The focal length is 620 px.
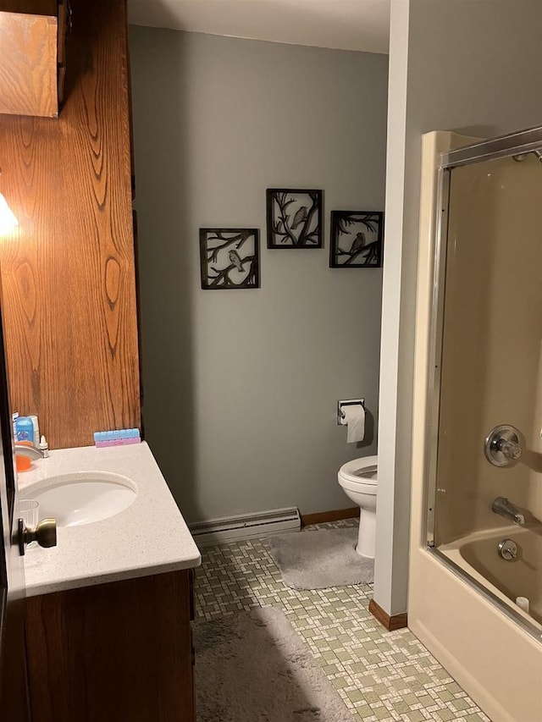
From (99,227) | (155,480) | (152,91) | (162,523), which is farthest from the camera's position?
(152,91)

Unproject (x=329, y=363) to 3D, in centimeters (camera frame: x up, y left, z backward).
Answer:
(-1, -31, -325)

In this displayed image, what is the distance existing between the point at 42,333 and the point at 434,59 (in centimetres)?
166

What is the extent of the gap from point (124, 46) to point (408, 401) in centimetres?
162

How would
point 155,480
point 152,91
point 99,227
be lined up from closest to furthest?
point 155,480 < point 99,227 < point 152,91

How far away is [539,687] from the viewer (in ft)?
5.81

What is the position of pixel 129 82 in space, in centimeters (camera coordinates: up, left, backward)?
(100, 51, -221)

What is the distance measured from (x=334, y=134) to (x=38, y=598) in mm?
2514

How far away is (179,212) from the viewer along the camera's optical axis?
9.46ft

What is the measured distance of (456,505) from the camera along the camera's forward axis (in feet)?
7.64

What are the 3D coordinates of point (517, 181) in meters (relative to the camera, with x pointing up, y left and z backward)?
(0.65, -0.89, -2.24)

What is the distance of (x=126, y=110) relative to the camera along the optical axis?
2193 millimetres

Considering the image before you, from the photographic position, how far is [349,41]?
2.90 m

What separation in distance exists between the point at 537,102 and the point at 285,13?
1082 mm

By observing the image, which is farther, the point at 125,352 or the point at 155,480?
the point at 125,352

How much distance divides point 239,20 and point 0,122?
117 cm

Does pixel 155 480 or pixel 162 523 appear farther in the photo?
pixel 155 480

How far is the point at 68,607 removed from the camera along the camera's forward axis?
4.52 feet

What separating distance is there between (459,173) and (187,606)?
1644 mm

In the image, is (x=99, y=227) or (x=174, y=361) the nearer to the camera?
(x=99, y=227)

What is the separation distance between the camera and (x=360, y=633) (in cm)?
240

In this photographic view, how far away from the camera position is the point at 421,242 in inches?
86.9

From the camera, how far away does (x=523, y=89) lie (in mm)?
2293
